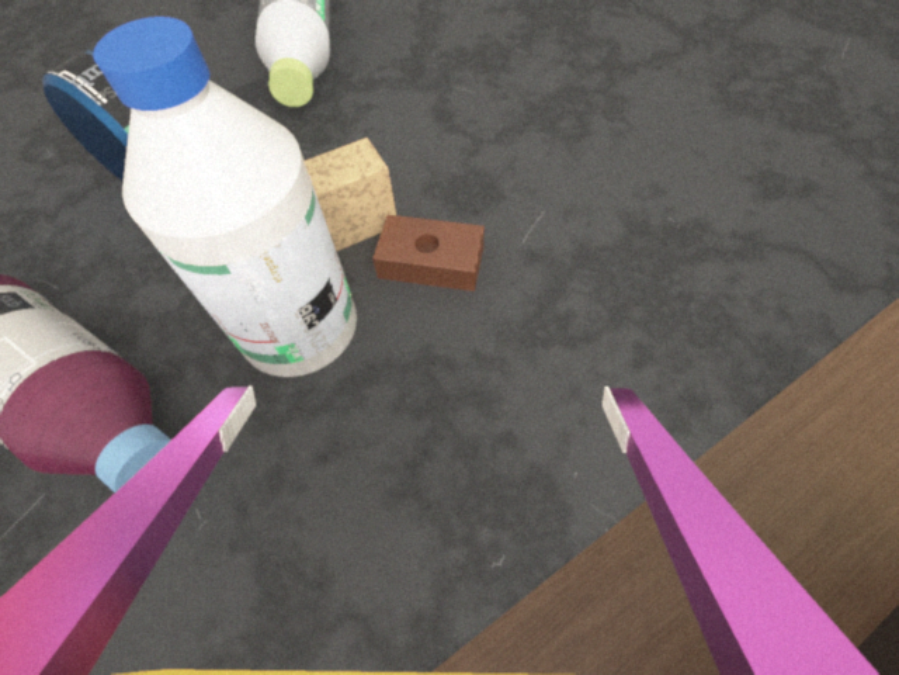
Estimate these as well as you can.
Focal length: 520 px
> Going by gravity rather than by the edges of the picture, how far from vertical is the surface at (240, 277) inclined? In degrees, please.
0°
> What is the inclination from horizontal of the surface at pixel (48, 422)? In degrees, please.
36°
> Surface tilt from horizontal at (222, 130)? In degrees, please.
57°
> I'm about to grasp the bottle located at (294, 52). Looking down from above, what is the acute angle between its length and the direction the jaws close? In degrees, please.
83°
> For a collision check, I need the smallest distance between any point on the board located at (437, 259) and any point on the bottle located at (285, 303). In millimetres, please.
20 millimetres
